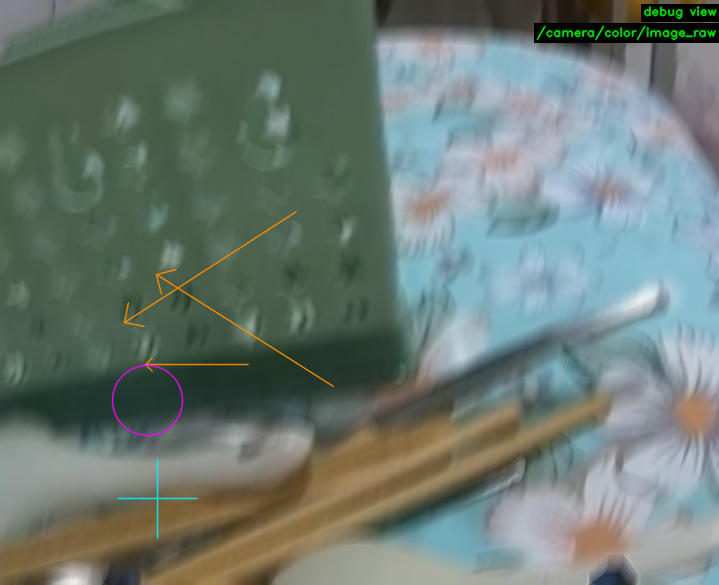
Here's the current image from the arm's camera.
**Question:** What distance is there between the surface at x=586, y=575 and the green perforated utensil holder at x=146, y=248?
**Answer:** 6.3 inches

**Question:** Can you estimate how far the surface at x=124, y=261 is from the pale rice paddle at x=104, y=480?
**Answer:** 2.7 inches

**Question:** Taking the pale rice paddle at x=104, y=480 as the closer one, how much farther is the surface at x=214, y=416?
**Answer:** 1.5 inches

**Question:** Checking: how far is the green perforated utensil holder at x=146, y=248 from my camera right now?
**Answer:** 7.7 inches

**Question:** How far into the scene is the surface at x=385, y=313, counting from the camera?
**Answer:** 8.5 inches

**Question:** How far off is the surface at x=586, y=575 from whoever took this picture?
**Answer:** 5.9 inches

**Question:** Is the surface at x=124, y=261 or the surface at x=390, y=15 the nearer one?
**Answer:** the surface at x=124, y=261

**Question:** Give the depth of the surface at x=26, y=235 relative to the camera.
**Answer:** 7.4 inches

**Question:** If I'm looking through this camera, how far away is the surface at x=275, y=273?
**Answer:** 8.0 inches

